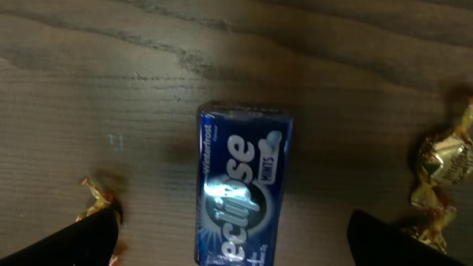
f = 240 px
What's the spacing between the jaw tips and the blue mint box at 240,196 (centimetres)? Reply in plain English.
Distance is 0.6 cm.
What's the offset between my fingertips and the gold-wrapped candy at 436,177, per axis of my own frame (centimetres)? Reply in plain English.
9.4 cm to the right, 0.3 cm up and 1.8 cm forward to reach the gold-wrapped candy at 436,177.
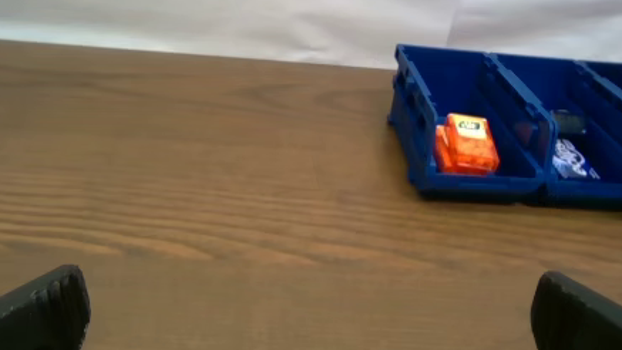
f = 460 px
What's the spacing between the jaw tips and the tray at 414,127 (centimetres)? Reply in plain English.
Distance is 32.8 cm.
